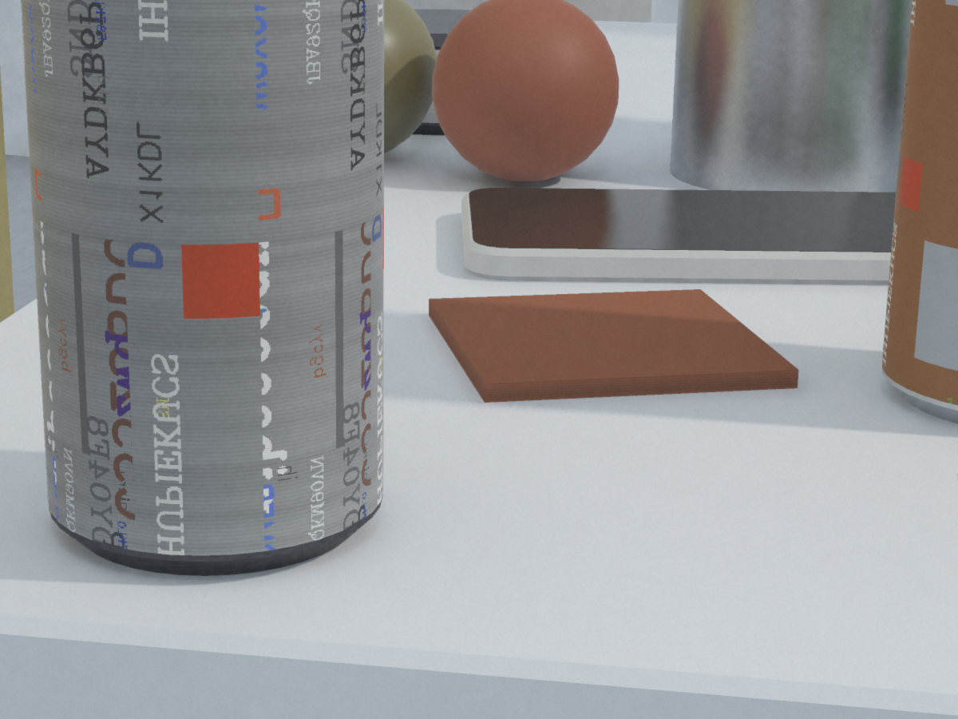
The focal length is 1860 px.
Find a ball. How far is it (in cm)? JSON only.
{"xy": [525, 88], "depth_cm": 53.5}
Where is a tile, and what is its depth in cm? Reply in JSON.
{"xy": [605, 346], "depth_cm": 38.5}
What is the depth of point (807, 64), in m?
0.538
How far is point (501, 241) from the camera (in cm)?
45.6
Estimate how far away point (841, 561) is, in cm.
28.8
